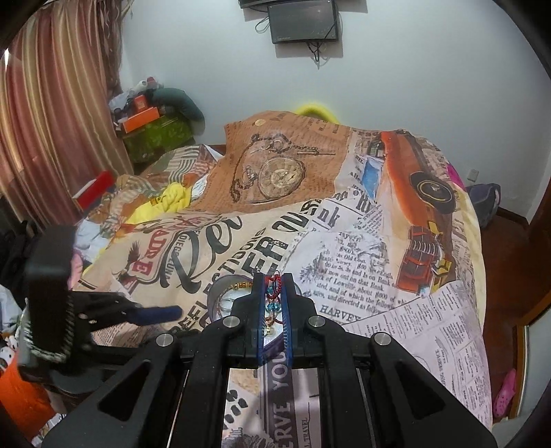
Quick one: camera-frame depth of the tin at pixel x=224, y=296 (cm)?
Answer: 22.5
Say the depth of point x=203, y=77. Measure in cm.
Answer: 126.4
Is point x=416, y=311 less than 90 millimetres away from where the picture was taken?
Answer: No
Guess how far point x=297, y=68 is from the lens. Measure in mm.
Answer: 1042
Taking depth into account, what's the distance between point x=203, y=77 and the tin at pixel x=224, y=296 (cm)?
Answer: 166.1
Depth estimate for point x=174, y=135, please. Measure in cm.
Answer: 144.3
